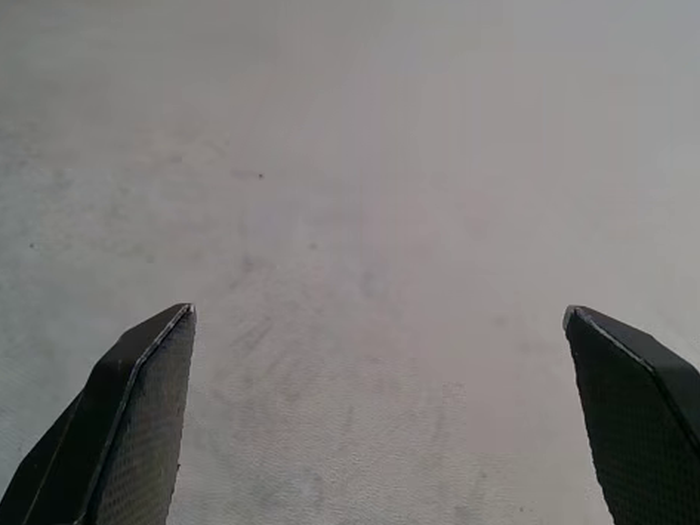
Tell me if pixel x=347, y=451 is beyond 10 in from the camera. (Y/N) N.
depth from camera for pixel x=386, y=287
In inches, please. 7.8 in.
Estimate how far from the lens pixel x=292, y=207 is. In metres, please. 0.206 m.
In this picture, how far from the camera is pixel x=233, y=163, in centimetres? 21.0 cm.
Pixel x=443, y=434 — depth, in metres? 0.176 m.
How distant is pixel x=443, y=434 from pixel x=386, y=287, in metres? 0.050 m.
